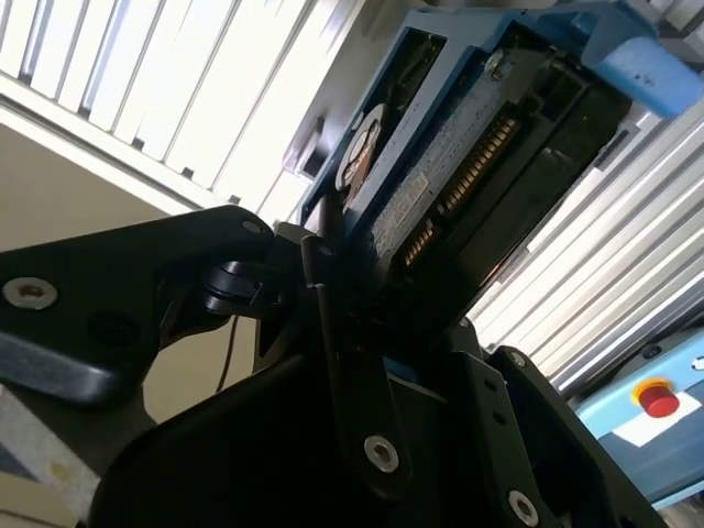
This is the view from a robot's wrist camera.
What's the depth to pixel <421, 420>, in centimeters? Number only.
8.9

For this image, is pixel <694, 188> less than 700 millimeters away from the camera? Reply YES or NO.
YES

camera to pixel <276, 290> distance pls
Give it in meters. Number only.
0.109

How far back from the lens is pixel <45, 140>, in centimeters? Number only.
32.1

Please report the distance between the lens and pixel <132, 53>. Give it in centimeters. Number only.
29.3

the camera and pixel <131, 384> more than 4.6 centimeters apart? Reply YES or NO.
YES

